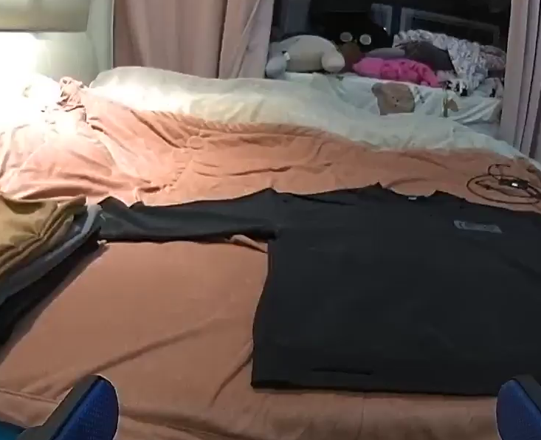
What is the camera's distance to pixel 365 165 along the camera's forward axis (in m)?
1.203

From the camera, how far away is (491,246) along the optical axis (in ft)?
2.377

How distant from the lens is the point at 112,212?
803 mm

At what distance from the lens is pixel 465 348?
0.447 metres

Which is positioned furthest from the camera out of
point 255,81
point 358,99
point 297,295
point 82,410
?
point 358,99

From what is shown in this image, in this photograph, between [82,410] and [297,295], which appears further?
[297,295]

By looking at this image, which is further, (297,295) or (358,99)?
(358,99)

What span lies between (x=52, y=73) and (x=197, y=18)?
2.271 feet

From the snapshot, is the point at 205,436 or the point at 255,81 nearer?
the point at 205,436

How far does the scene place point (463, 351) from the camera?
444mm

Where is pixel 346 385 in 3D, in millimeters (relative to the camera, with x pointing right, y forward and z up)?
(69, 394, -152)

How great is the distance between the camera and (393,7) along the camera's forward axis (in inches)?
102.75

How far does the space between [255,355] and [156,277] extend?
0.713 ft

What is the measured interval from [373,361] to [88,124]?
96.9 cm

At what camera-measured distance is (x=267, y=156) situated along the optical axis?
48.09 inches

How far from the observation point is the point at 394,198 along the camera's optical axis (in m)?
0.967

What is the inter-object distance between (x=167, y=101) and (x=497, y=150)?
105.8 centimetres

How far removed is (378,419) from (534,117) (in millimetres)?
1940

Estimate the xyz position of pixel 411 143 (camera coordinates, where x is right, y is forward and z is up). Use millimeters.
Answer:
(443, 1377, 245)

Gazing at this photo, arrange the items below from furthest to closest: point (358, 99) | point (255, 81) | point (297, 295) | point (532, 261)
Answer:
point (358, 99) > point (255, 81) > point (532, 261) > point (297, 295)

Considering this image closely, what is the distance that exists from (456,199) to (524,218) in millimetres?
164

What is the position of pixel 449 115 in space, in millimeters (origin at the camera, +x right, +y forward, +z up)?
(821, 1955, 494)

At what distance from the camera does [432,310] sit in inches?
20.66
